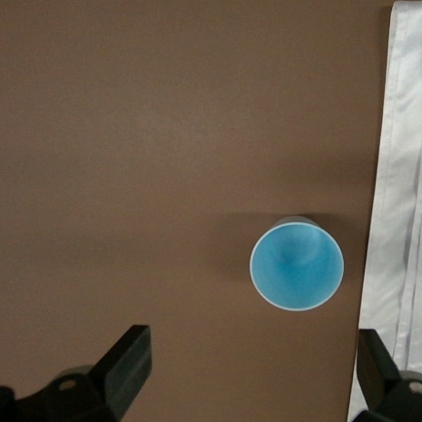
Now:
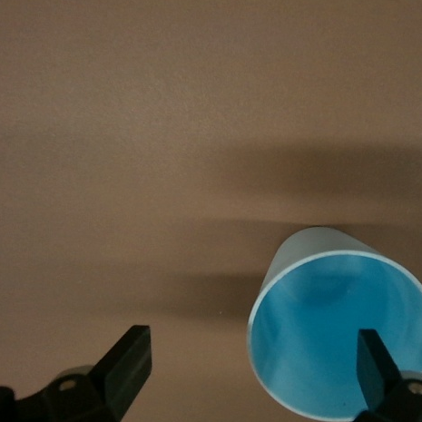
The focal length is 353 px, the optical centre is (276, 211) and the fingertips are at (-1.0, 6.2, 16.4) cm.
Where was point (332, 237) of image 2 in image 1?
[300, 219]
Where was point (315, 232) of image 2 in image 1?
[290, 218]
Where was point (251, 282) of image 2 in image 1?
[247, 251]
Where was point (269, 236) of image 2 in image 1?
[260, 223]
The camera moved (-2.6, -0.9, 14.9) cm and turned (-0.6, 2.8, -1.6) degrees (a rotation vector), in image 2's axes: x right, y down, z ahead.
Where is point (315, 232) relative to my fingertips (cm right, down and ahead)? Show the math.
Match in image 1: (290, 218)
Lens distortion: small
With the camera's turn undone = (290, 218) rotated by (0.6, -2.8, 1.6) degrees = (273, 214)
Parallax in x = 273 - 315 = -42 px
Pixels from centre = 273 - 276 = -3 px
Depth = (focal length · move right - pixels from centre · move ahead) / parallax = (353 · (-2.6) - (-3) · 14.9) / (-42) = (-917.8 - (-44.7)) / (-42) = -873.1 / (-42) = 20.8 cm
Right of the camera = (x - centre x) · depth / focal length = (315 - 276) · 20.8 / 353 = 2.3 cm
Down from the camera = (y - centre y) · depth / focal length = (232 - 211) · 20.8 / 353 = 1.2 cm
From the fingertips = (right, down, depth) - fingertips = (2.3, 1.2, 20.8) - (-1.0, 6.2, 16.4) = (3.3, -5.0, 4.4) cm
Would the fingertips close on that exact spot? no
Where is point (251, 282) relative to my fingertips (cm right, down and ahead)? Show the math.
Match in image 1: (247, 251)
Lens distortion: small
With the camera's turn undone = (247, 251) rotated by (0.6, -2.8, 1.6) degrees = (229, 246)
Parallax in y = 246 - 282 = -36 px
Pixels from centre = 246 - 211 = 35 px
Depth = (focal length · move down - pixels from centre · move ahead) / parallax = (353 · (-0.9) - 35 · 14.9) / (-36) = (-317.7 - 521.5) / (-36) = -839.2 / (-36) = 23.3 cm
Right of the camera = (x - centre x) · depth / focal length = (251 - 276) · 23.3 / 353 = -1.7 cm
Down from the camera = (y - centre y) · depth / focal length = (282 - 211) · 23.3 / 353 = 4.7 cm
From the fingertips = (right, down, depth) - fingertips = (-1.7, 4.7, 23.3) - (-1.0, 6.2, 16.4) = (-0.7, -1.5, 6.9) cm
Would the fingertips close on that exact spot? no
